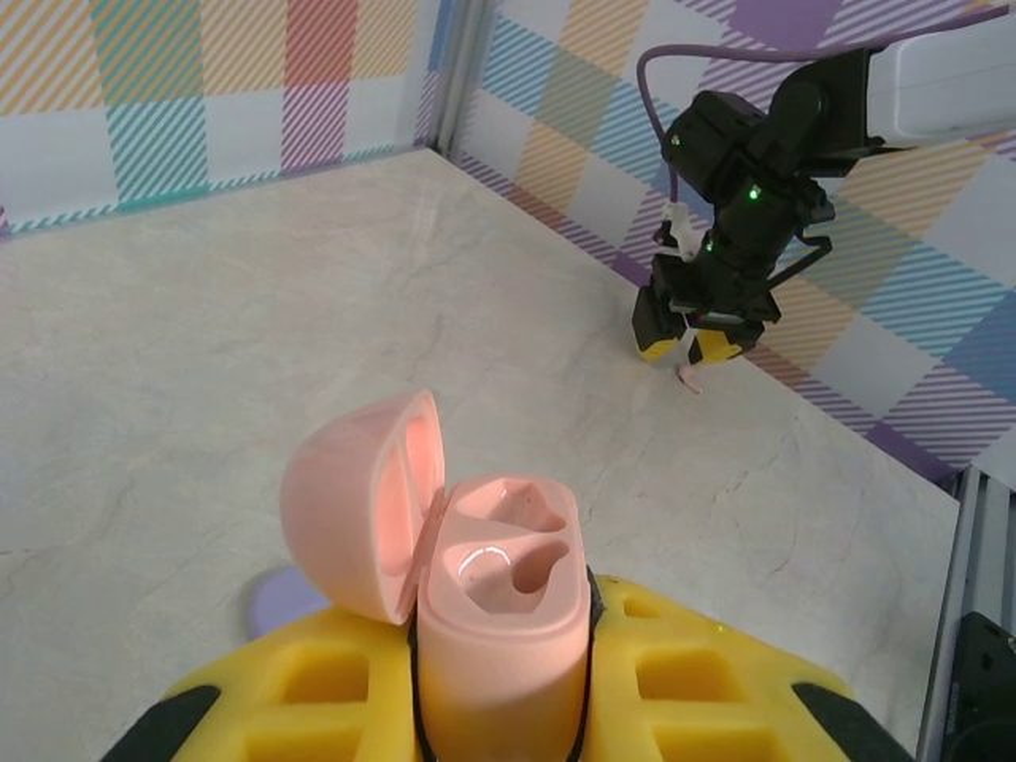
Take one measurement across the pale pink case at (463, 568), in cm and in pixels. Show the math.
Physical size ≈ 4.5 cm
Edge pixels: (351, 414), (577, 725)
Size in pixels = √((577 − 351)² + (725 − 414)²) = 384 px
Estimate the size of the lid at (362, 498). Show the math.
Physical size ≈ 2.6 cm
Edge pixels: (362, 408), (362, 615)
Size in pixels = 615 − 408 = 207 px
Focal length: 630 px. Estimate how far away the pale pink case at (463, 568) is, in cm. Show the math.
Distance from the camera = focal length × physical size / size in pixels = 630 × 4.5 / 384 = 7.4 cm
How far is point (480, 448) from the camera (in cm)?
46.1
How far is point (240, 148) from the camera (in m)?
0.628
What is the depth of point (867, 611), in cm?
45.2
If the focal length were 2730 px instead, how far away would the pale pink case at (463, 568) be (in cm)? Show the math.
Distance from the camera = focal length × physical size / size in pixels = 2730 × 4.5 / 384 = 32.0 cm
